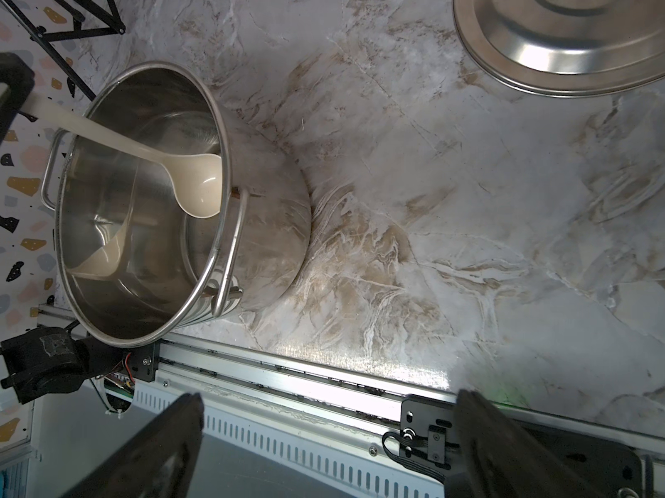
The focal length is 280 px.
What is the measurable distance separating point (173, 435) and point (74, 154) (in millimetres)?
381

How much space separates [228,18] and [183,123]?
23.0 centimetres

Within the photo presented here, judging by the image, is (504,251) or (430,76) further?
(430,76)

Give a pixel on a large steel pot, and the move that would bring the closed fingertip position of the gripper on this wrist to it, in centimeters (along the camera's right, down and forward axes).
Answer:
[267, 207], offset (-6.4, -8.8, 17.6)

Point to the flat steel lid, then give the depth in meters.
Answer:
[585, 51], 0.264 meters

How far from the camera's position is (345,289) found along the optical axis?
35.7 cm

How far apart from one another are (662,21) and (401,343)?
0.36 metres

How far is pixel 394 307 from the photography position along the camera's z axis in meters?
0.33

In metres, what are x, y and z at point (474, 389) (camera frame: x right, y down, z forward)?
(0.149, 0.137, 0.294)

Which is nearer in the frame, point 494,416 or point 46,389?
point 494,416

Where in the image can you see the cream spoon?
(198, 180)

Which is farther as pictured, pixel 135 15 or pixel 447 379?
pixel 135 15

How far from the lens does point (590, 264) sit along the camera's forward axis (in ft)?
0.86

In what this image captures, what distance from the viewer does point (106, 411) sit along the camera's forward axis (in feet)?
1.72

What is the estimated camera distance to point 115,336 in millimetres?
265

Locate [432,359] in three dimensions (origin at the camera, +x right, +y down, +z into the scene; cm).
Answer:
(11.1, 11.4, 31.1)

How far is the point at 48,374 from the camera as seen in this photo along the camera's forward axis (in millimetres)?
392

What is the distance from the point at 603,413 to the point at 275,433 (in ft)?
1.18

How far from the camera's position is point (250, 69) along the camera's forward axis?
0.44m

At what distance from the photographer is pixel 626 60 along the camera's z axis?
254 mm
